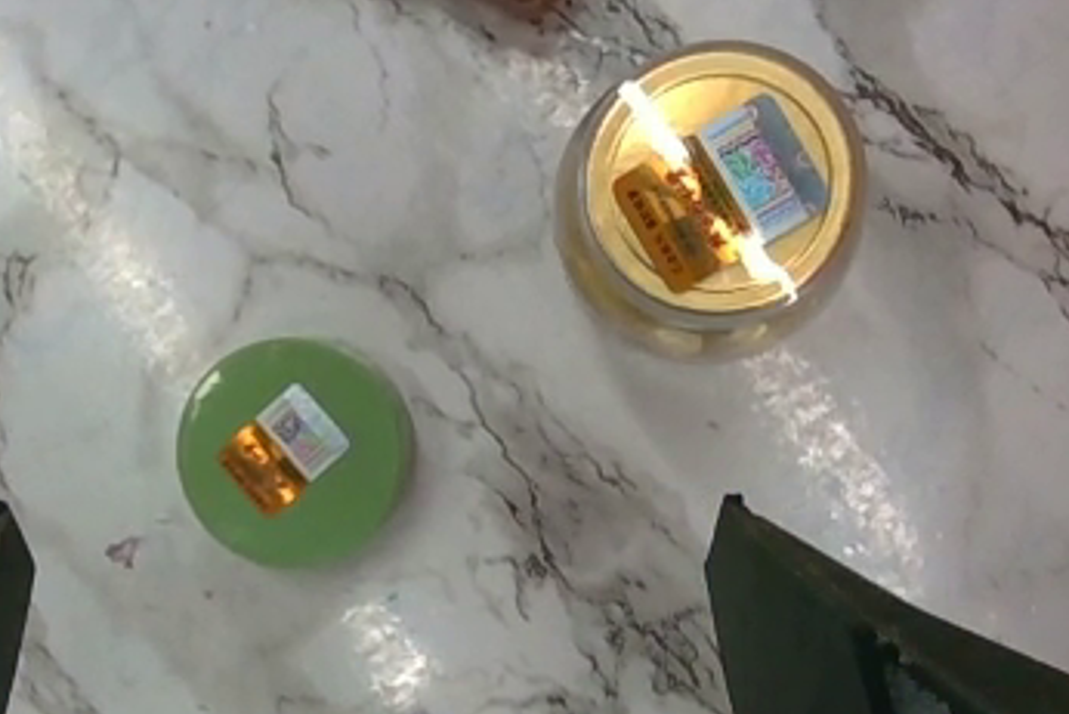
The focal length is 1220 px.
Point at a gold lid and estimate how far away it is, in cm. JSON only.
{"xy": [647, 122], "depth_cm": 16.8}
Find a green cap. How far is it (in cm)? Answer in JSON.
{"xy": [298, 415], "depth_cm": 25.7}
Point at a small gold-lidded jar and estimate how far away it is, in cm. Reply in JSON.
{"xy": [709, 190], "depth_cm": 16.6}
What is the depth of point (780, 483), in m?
0.259
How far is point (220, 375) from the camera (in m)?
0.261
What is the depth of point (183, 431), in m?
0.263
